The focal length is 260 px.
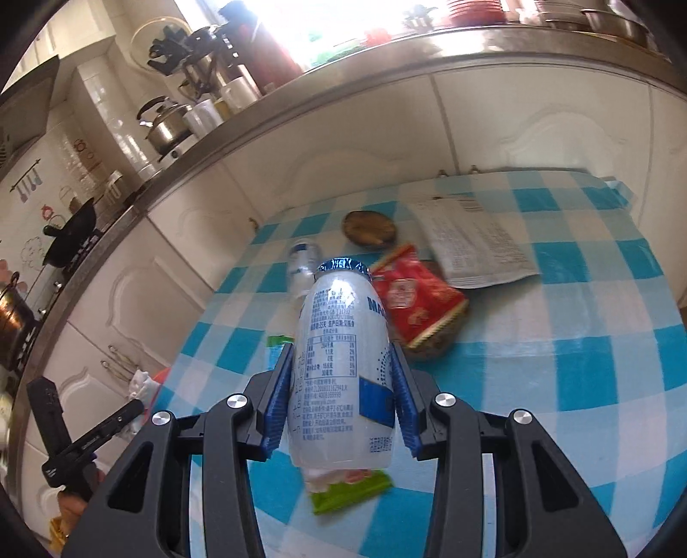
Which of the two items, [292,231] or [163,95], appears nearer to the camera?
[292,231]

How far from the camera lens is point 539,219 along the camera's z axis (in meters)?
0.23

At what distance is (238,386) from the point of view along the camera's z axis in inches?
9.50

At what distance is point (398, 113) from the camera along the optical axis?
313 mm

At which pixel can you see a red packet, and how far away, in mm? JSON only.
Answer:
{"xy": [417, 305], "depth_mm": 182}

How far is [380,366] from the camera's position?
9.6 cm

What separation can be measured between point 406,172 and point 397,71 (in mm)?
166

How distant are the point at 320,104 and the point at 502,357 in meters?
0.39

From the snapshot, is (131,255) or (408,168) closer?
(408,168)

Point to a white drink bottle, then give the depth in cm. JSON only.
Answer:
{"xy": [344, 361], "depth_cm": 9.1}

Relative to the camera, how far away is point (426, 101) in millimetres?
286

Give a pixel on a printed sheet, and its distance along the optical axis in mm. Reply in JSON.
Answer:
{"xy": [477, 245], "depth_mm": 211}

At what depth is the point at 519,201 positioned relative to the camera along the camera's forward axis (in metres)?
0.26

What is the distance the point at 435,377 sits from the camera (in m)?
0.18

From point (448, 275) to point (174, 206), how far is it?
684 millimetres

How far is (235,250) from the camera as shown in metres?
0.65

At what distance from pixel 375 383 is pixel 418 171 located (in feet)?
1.22

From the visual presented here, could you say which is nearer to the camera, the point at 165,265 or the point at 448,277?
the point at 448,277

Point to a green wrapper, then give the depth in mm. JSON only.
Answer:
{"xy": [348, 494], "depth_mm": 130}

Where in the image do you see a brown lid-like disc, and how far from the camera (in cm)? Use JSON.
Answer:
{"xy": [369, 228], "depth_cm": 30.2}

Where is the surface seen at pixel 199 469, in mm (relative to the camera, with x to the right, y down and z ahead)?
(-143, 181, 182)

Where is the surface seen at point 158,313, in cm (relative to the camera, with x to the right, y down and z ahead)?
(-58.2, 8.9, 67.1)
